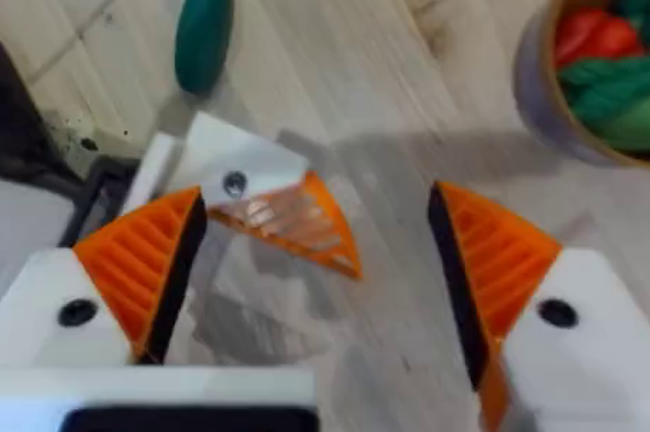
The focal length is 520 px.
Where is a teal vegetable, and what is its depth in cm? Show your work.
Location: (206, 14)
Opposite edges: (178, 24), (229, 35)
Size in the image = √((229 - 178)² + (35 - 24)²) = 52 px
Physical size ≈ 3.7 cm
Distance from the camera = focal length × physical size / size in the image = 520 × 3.7 / 52 = 37.0 cm
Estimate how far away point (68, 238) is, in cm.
20.7
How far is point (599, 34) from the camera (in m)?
0.293
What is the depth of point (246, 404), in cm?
11.1
